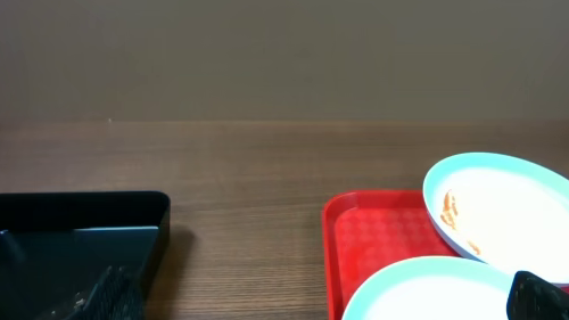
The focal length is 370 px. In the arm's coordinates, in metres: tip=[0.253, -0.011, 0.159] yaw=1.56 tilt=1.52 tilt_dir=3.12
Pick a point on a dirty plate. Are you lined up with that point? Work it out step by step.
Dirty plate: at (514, 216)
Where the gripper would land if it went straight down: below the image
Error right in the image ≈ 0.217 m
Error up in the image ≈ 0.256 m
Image right, in the arm's axes = (cos(yaw), sin(yaw)) = (cos(1.56), sin(1.56)) = (0.011, 1.000)
Image up, in the arm's axes = (-sin(yaw), cos(yaw)) = (-1.000, 0.011)
Move = error right × image right + error up × image up = 0.217 × (0.011, 1.000) + 0.256 × (-1.000, 0.011) = (-0.254, 0.220) m
Target = tip + move = (0.253, -0.011) + (-0.254, 0.220) = (-0.001, 0.209) m
Length of the move = √((-0.254)² + 0.220²) = 0.336 m
Lined up (within 0.02 m)? 0.336 ≥ 0.02, so no
